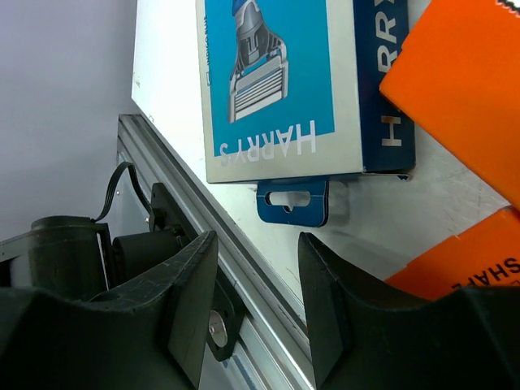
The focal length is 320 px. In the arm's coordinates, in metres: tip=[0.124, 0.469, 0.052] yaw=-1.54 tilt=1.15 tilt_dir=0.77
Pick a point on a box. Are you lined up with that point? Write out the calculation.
Box: at (295, 107)
Where the gripper would land if lowered straight down: (288, 228)
Error right in the picture: about 0.021 m
Error up in the picture: about 0.055 m
Picture right, in the arm's axes = (cos(yaw), sin(yaw)) = (cos(-1.54), sin(-1.54)) = (0.031, -1.000)
Picture up, in the arm's axes = (-sin(yaw), cos(yaw)) = (1.000, 0.031)
Move = error right * picture right + error up * picture up = 0.021 * (0.031, -1.000) + 0.055 * (1.000, 0.031) = (0.056, -0.019) m
Target = tip + move = (0.124, 0.469) + (0.056, -0.019) = (0.180, 0.450) m
Length of the move = sqrt(0.056^2 + (-0.019)^2) = 0.059 m
Lined up (within 0.02 m)? 0.059 >= 0.02, so no
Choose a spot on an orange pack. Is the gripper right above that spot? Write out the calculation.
Orange pack: at (453, 79)
Where the gripper would land if lowered straight down: (288, 228)
Error right in the picture: about 0.077 m
Error up in the picture: about 0.059 m
Picture right, in the arm's axes = (cos(yaw), sin(yaw)) = (cos(-1.54), sin(-1.54)) = (0.031, -1.000)
Picture up, in the arm's axes = (-sin(yaw), cos(yaw)) = (1.000, 0.031)
Move = error right * picture right + error up * picture up = 0.077 * (0.031, -1.000) + 0.059 * (1.000, 0.031) = (0.061, -0.075) m
Target = tip + move = (0.124, 0.469) + (0.061, -0.075) = (0.185, 0.394) m
Length of the move = sqrt(0.061^2 + (-0.075)^2) = 0.097 m
Lined up (within 0.02 m)? 0.097 >= 0.02, so no
